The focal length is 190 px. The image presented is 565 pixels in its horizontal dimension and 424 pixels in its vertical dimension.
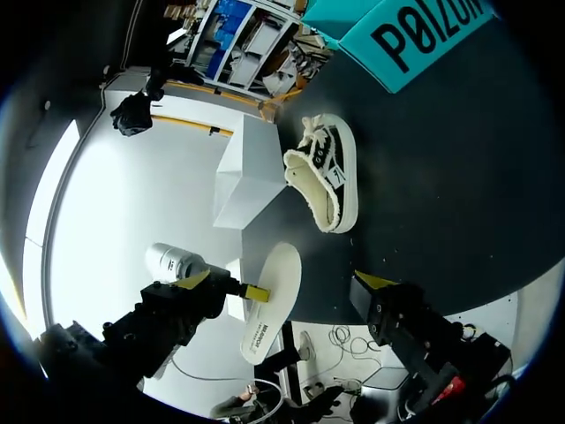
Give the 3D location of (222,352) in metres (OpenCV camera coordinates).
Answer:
(-0.564, 1.289, 1.269)

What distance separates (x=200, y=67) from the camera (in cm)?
182.0

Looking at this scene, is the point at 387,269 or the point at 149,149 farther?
the point at 149,149

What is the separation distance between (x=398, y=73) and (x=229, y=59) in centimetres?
230.3

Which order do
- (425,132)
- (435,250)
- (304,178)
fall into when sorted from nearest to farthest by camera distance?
1. (435,250)
2. (425,132)
3. (304,178)

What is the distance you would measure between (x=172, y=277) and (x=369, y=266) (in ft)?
1.326

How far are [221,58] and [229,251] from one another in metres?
2.158

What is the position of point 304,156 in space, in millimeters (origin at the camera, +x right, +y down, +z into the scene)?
(32, -90, 303)

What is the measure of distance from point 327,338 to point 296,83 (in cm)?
266.8

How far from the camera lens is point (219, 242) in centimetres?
160.7

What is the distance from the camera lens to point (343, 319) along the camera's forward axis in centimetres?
30.6

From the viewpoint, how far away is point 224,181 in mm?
861

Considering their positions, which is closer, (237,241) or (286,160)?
(286,160)

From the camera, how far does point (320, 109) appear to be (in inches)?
17.71

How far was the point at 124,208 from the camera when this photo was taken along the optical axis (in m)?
1.192

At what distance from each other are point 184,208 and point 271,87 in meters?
1.921

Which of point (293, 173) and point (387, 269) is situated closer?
point (387, 269)

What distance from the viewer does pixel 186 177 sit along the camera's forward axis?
159.5 cm

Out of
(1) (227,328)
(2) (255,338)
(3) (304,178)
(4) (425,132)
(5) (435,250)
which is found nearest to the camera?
(5) (435,250)

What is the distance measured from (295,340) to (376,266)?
1776mm

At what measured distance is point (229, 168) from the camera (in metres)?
0.852

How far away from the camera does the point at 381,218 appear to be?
0.279 m

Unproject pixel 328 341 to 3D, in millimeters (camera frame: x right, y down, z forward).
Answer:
(355, 1058, 1208)
